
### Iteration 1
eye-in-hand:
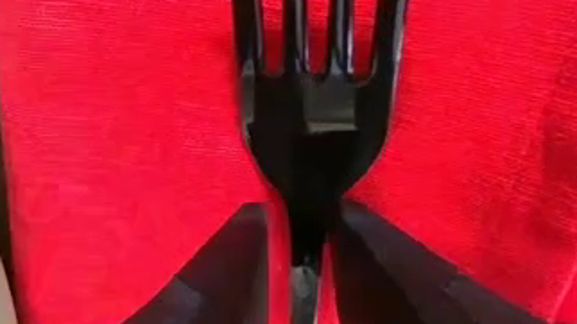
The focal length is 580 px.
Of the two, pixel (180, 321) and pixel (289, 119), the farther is pixel (289, 119).

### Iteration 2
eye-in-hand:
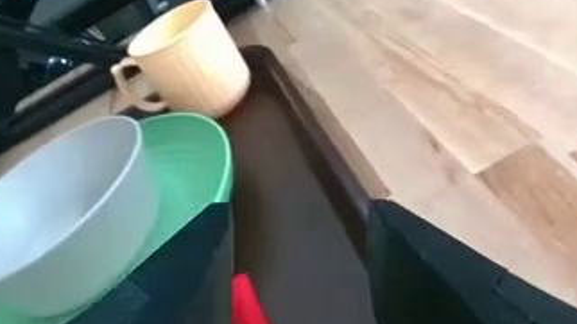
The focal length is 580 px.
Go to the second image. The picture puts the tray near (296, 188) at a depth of 39.2 centimeters.
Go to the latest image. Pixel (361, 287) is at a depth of 30.6 centimeters.
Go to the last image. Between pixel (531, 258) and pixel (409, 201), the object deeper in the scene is pixel (409, 201).
